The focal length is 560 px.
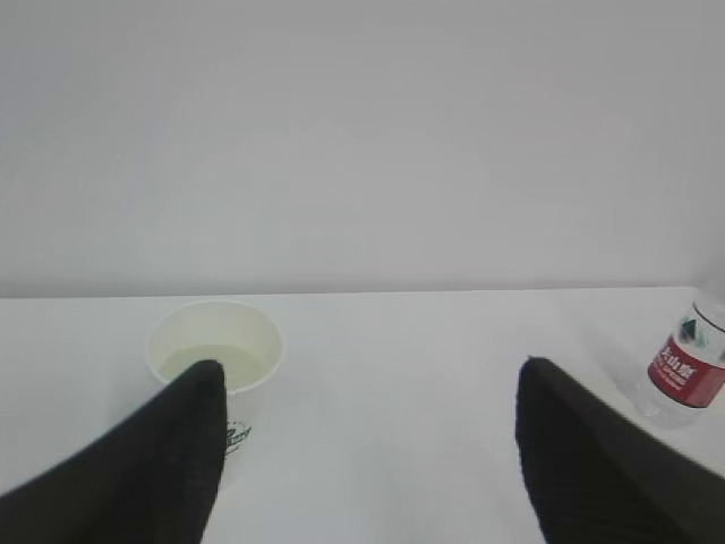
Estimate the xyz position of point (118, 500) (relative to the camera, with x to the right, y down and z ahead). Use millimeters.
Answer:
(-30, 31, 70)

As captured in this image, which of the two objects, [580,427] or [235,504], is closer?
[580,427]

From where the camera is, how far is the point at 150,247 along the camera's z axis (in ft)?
1.839

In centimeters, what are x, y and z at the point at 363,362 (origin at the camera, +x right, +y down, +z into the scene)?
(0.0, 10.5, 54.0)

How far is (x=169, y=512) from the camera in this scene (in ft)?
0.271

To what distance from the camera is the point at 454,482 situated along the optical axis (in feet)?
1.468

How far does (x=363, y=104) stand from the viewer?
0.534m

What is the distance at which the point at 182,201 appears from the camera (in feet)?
1.781

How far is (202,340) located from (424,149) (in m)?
0.311

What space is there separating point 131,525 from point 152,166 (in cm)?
48.7

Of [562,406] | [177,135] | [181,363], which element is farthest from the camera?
[177,135]

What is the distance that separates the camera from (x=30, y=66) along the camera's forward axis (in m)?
0.447

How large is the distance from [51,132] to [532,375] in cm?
49.3

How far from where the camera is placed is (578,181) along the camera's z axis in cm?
65.5

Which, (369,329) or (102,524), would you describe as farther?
(369,329)

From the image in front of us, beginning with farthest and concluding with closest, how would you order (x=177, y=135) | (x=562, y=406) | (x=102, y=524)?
1. (x=177, y=135)
2. (x=562, y=406)
3. (x=102, y=524)

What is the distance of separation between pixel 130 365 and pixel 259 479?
15.2 cm

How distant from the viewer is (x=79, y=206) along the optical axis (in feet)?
1.703

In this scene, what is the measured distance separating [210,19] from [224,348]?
0.884ft

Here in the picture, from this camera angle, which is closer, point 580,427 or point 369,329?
point 580,427

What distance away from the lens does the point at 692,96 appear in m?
0.629

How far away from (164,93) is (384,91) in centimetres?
19.8

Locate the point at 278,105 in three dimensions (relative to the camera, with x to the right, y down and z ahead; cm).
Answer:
(-7.8, -13.6, 51.4)
